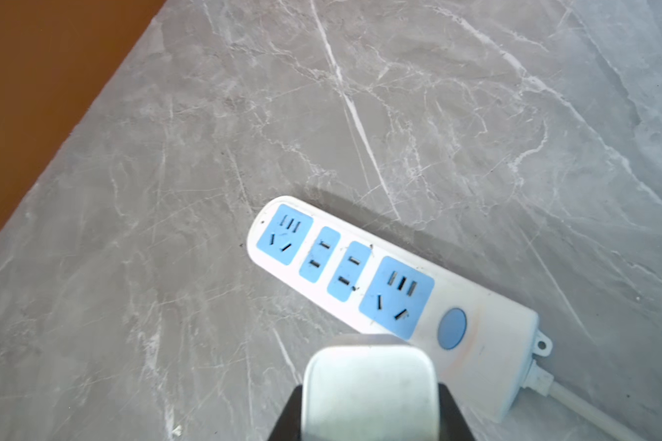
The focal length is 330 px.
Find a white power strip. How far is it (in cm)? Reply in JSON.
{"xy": [371, 285], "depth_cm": 19.1}
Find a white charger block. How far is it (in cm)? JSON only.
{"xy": [369, 418], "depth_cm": 7.4}
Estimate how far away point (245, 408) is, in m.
0.218
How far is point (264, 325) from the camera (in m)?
0.236
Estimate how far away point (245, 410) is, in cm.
21.7
